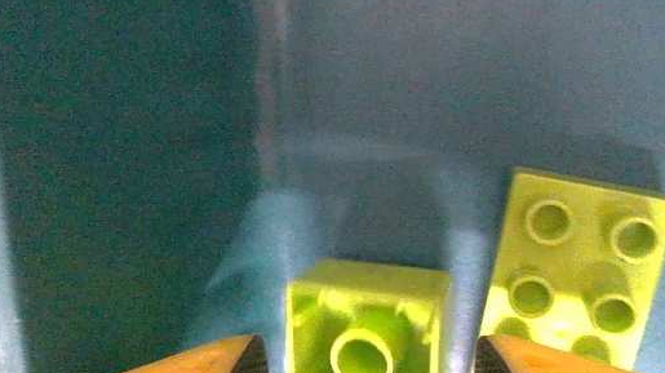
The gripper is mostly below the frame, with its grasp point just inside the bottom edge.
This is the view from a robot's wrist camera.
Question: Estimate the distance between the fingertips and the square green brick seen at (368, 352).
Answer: Close to 1.0 centimetres.

